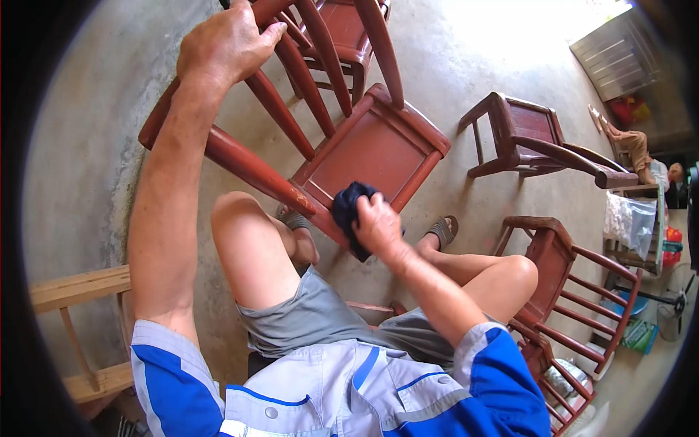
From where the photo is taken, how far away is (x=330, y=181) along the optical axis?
0.50 m

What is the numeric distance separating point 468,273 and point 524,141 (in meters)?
0.42

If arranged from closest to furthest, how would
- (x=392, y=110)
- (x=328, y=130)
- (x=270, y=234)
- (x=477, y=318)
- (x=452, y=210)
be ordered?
(x=477, y=318), (x=270, y=234), (x=328, y=130), (x=392, y=110), (x=452, y=210)

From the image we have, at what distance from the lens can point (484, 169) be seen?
0.73 m

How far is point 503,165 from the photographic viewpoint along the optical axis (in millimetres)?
612

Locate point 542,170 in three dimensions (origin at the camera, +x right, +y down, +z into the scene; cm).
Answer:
(80.3, -23.2, 76.2)

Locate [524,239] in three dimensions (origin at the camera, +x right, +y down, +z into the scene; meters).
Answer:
(0.777, 0.086, 0.895)

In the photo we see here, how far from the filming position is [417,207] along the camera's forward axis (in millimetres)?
835

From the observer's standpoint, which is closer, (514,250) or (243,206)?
(243,206)

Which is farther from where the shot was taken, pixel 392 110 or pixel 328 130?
pixel 392 110

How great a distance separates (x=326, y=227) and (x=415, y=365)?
335mm

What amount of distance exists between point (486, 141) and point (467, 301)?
2.678 ft

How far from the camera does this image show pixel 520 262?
38.9 centimetres

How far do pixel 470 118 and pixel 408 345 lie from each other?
0.84 meters

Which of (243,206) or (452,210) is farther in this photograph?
(452,210)

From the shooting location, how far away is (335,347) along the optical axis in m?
0.31

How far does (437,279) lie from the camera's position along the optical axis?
14.57 inches

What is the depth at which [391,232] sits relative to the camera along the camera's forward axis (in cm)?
43.0

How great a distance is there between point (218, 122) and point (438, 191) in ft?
3.16

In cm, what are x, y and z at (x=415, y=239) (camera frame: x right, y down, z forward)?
(19.2, 6.7, 83.6)

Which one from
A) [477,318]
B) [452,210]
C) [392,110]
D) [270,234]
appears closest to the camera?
[477,318]

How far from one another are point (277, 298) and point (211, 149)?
0.884 ft

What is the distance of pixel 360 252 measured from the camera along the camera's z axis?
505mm
